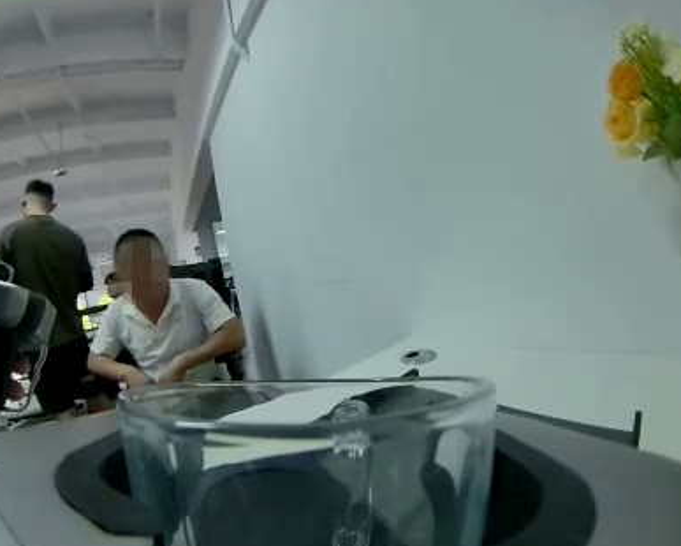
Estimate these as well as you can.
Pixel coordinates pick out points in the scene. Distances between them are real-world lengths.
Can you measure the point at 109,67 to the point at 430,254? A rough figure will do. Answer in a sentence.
distance from the point at 109,67 to the point at 430,254 is roughly 3.3 metres

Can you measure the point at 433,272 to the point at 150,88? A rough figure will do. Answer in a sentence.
distance from the point at 433,272 to the point at 150,88 is roughly 4.0 metres

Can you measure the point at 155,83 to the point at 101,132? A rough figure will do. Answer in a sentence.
distance from the point at 155,83 to the point at 101,132 is roughly 1.2 metres

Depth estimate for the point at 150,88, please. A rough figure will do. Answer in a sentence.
Relative to the camera, the point at 150,88 sits at a depth of 2.5 metres.

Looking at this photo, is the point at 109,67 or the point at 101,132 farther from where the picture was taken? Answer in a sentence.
Comparing how far the point at 109,67 and the point at 101,132 are from the camera, the farther is the point at 101,132.

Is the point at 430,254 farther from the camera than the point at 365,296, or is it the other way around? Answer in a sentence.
From the camera's viewpoint, the farther of the point at 430,254 and the point at 365,296 is the point at 365,296.

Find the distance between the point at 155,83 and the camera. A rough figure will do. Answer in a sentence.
The distance from the camera to the point at 155,83 is 2.4 metres.

